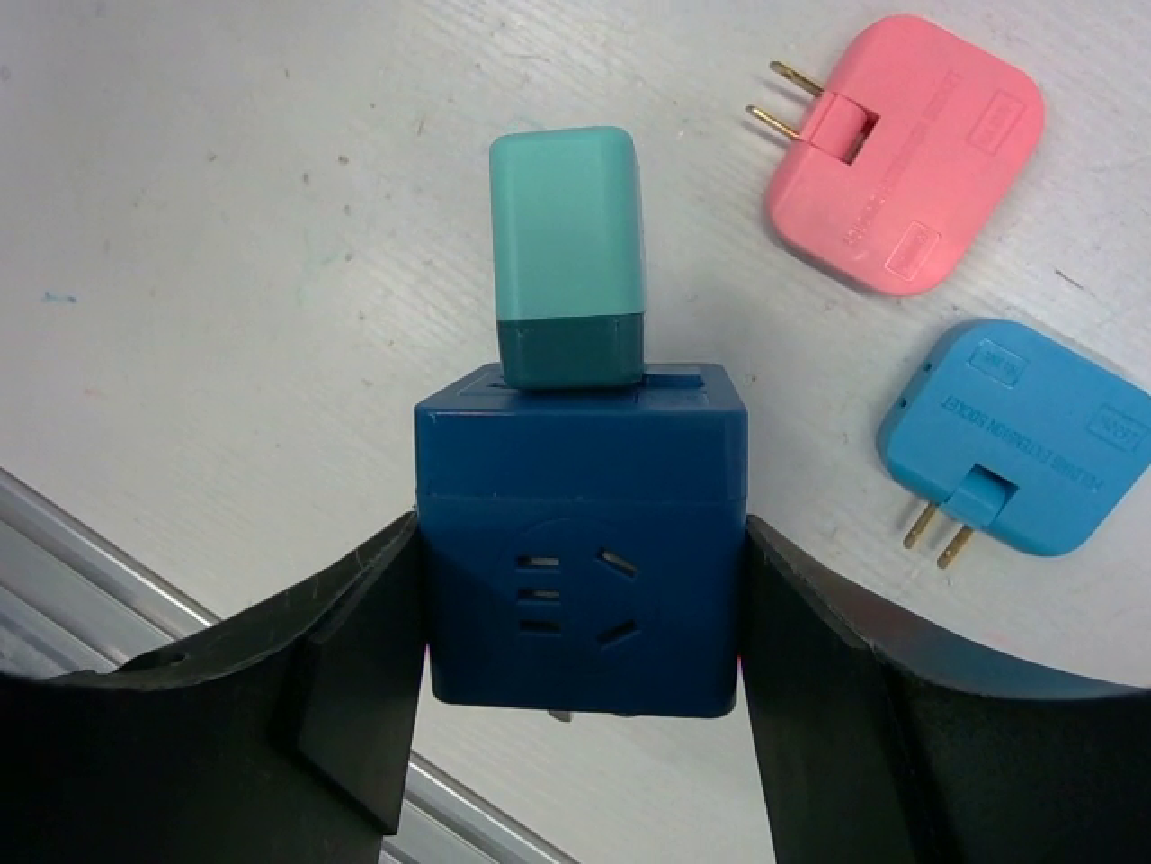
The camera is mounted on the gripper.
To grab the teal plug at (565, 188) from the side while staying clear of the pink plug at (921, 130), approach from its right or left side, camera's view?
Answer: left
If this image had been mistakenly mirrored left-to-right, on which side of the teal plug at (565, 188) would the pink plug at (921, 130) appear, right or left?
Answer: left
Does the left side of the frame lie nearer to the light blue socket block at (1009, 431) than the right side does?
Answer: no
